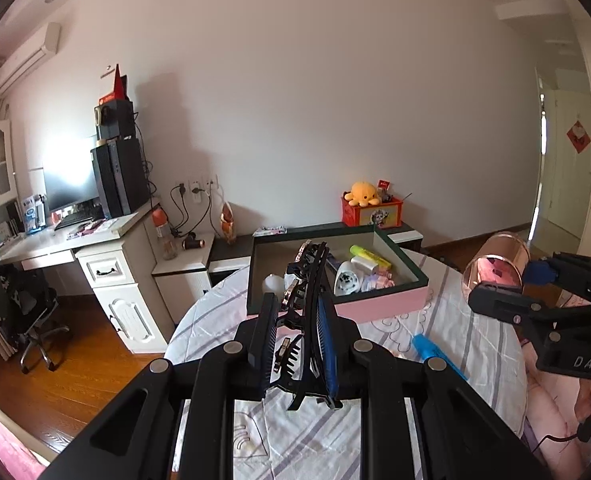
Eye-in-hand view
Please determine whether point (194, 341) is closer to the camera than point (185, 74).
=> Yes
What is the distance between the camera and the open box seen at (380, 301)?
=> 34.0 cm
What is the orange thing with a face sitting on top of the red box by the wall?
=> It is a soft plush toy.
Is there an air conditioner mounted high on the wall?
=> Yes, a white air conditioner is mounted high on the wall at the upper left.
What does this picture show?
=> A black gripper is held over a cloth-covered table with an open box of assorted items, in a room with a white desk, a computer monitor and a wooden floor.
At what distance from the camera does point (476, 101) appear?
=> 137.0 cm
